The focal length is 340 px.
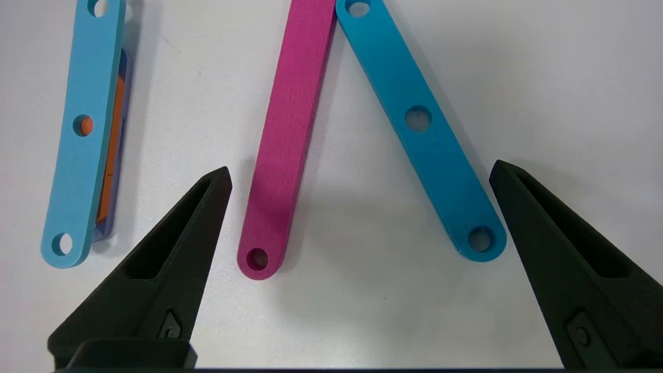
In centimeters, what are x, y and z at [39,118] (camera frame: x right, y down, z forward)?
(-13.7, -3.4, 15.6)

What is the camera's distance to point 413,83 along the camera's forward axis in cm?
12.7

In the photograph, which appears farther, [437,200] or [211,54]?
[211,54]

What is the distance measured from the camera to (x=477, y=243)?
12.6cm

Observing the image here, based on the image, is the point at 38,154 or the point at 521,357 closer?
the point at 521,357

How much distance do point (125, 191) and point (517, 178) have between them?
15.7 cm

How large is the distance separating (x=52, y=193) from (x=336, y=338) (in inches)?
5.23

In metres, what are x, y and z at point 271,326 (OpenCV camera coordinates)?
(-0.026, 0.056, 0.139)

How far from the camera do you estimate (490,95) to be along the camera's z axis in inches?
5.13

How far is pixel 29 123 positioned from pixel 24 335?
98mm

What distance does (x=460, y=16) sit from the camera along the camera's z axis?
0.13 metres

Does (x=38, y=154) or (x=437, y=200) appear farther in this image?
(x=38, y=154)

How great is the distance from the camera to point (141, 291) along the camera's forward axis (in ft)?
0.24

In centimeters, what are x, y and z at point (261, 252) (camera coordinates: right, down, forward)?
(-3.0, 2.5, 14.0)

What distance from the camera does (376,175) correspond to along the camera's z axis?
0.14 metres

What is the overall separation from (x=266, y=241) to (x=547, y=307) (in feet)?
0.31

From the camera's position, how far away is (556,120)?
12.7 cm

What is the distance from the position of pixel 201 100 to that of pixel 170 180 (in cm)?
3.7

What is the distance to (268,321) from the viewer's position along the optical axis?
0.458 ft

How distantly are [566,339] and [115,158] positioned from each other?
0.17m

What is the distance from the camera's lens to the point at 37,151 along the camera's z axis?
0.15 meters
